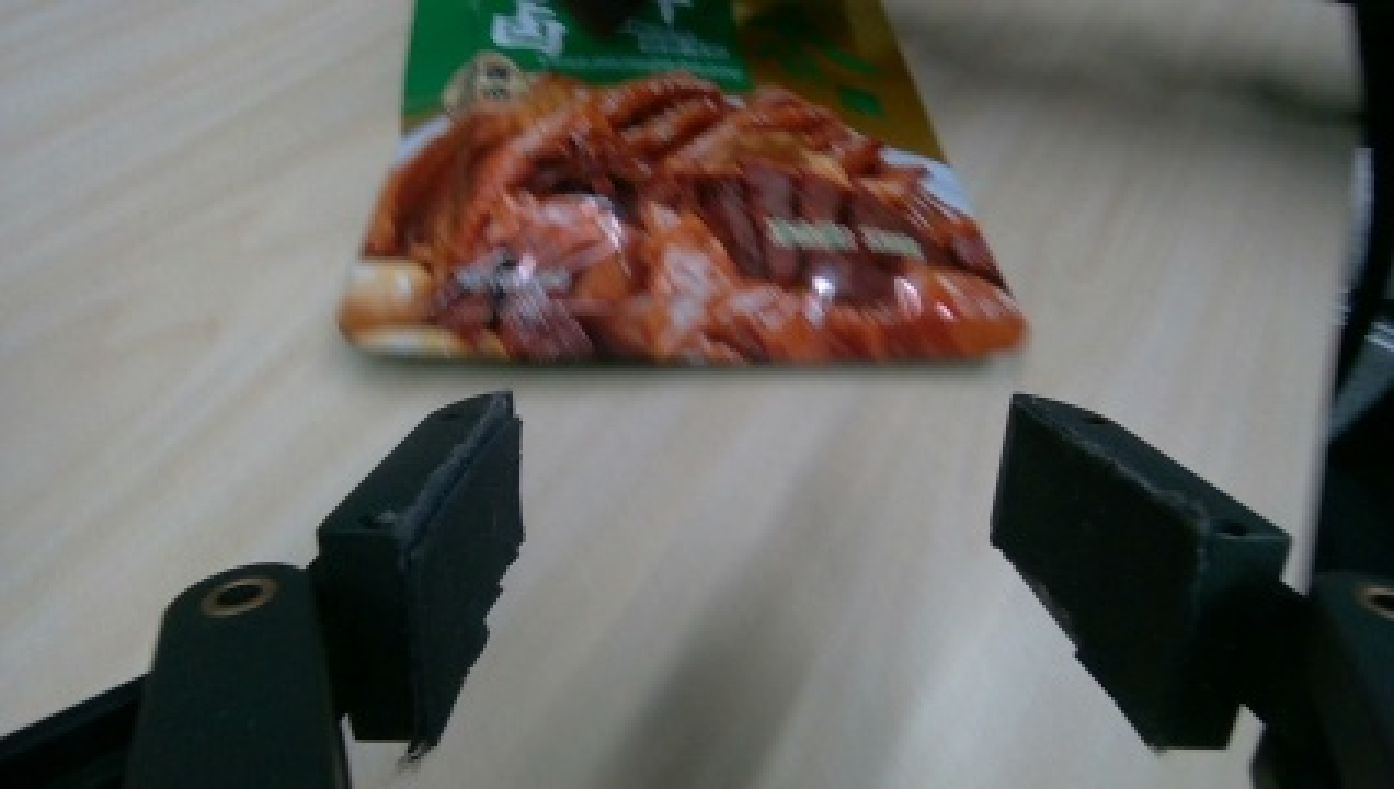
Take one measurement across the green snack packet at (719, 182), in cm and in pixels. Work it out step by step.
Actual size ≈ 15.3 cm
Edges: (389, 182), (955, 182)
Apparent size = 955 - 389 = 566 px
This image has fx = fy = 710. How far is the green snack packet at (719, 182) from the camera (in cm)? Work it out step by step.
Distance from the camera = focal length * actual size / apparent size = 710 * 15.3 / 566 = 19.2 cm
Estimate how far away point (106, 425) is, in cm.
14.5
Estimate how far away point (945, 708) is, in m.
0.135
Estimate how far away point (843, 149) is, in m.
0.201
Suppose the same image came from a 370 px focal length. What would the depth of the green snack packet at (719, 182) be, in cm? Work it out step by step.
Distance from the camera = focal length * actual size / apparent size = 370 * 15.3 / 566 = 10.0 cm
